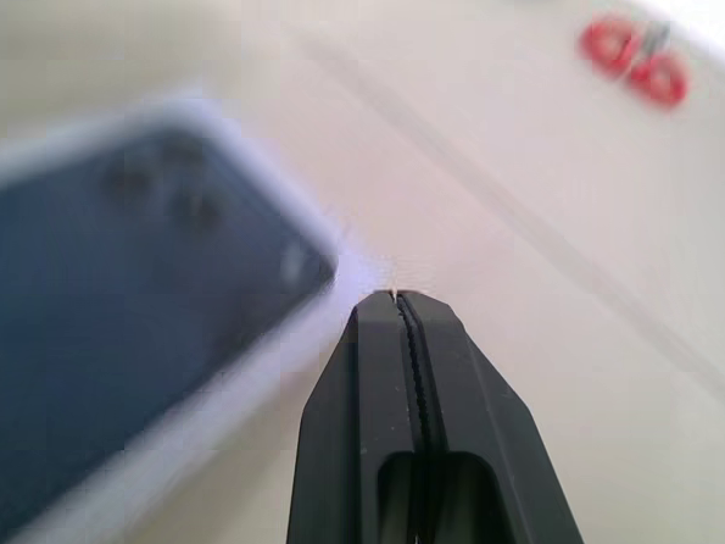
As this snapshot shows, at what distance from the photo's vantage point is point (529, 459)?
0.198 feet

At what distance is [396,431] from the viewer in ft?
0.196

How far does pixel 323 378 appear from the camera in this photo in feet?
0.231

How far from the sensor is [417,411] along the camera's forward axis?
6.4 centimetres

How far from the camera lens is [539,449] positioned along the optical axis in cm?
6.2

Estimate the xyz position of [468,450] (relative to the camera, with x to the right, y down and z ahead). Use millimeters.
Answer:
(13, 21, 58)

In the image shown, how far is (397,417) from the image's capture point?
0.061m

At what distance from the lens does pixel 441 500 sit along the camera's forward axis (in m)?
0.061

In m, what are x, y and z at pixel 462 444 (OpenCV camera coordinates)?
(0.012, 0.021, 0.058)

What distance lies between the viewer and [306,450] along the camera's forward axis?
61 millimetres

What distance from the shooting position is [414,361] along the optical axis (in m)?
0.071

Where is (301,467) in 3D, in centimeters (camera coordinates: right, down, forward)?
(-0.8, 2.4, 6.0)
